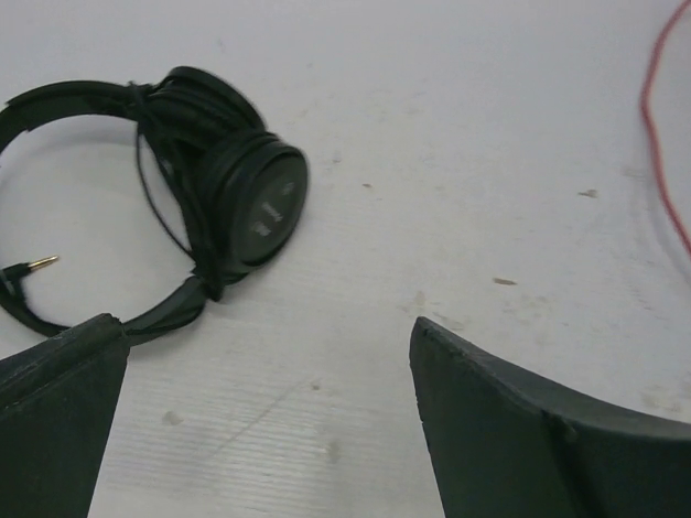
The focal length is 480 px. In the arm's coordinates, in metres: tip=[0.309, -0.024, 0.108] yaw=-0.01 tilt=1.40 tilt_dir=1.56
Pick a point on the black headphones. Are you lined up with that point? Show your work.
Black headphones: at (235, 173)
Spot straight below the gripper: (261, 402)
Error right in the picture ≈ -0.015 m
Error up in the picture ≈ 0.087 m
Picture right, in the arm's axes = (cos(yaw), sin(yaw)) = (cos(-0.01), sin(-0.01)) = (1.000, -0.010)
Picture up, in the arm's axes = (-sin(yaw), cos(yaw)) = (0.010, 1.000)
Move = error right · picture right + error up · picture up = -0.015 · (1.000, -0.010) + 0.087 · (0.010, 1.000) = (-0.014, 0.087) m
Goal = tip + move = (0.309, -0.024) + (-0.014, 0.087) = (0.295, 0.063) m
Length of the move = √((-0.014)² + 0.087²) = 0.088 m
Lined up (within 0.02 m)? 0.088 ≥ 0.02, so no
